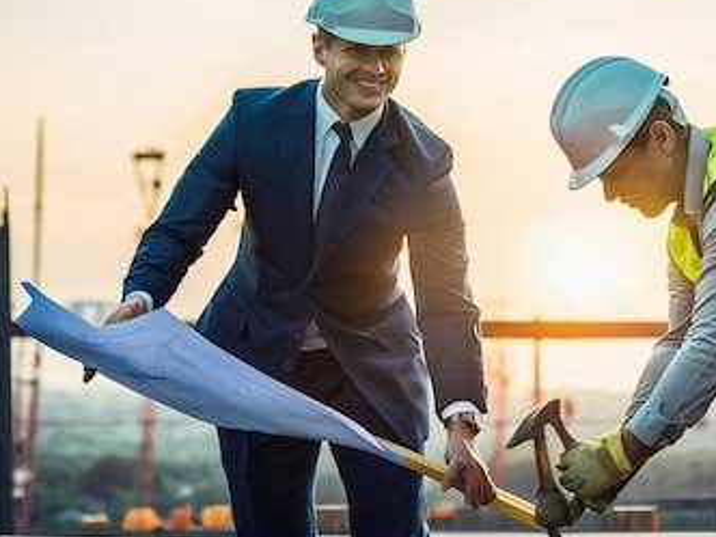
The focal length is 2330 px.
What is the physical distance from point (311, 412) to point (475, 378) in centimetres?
54

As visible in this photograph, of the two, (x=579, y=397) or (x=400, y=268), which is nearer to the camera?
(x=400, y=268)

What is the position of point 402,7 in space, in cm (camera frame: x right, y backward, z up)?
(11, -558, 62)

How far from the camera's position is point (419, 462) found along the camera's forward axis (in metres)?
5.68

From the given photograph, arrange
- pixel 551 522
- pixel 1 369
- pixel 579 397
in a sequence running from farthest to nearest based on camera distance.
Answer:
pixel 579 397
pixel 1 369
pixel 551 522

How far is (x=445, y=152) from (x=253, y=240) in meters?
0.53

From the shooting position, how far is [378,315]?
5.87 m

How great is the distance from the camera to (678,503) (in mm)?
12375

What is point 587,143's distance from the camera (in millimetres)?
5121

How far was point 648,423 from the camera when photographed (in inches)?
197

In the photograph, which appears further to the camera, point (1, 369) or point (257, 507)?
point (1, 369)

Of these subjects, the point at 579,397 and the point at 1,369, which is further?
the point at 579,397

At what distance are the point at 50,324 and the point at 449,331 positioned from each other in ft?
3.36

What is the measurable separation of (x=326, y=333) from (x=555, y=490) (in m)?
0.77

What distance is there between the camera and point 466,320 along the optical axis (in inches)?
235

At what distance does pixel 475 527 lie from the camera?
45.1 feet

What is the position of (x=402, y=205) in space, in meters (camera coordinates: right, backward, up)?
(0.11, -5.79, 0.16)

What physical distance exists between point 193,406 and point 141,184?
21.0 metres

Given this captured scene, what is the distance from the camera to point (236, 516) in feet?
20.0

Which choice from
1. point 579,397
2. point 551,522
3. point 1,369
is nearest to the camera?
point 551,522

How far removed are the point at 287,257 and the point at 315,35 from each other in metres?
0.55

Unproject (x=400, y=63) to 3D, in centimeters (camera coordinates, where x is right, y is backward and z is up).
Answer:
(10, -567, 50)

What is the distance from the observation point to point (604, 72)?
5.15 meters
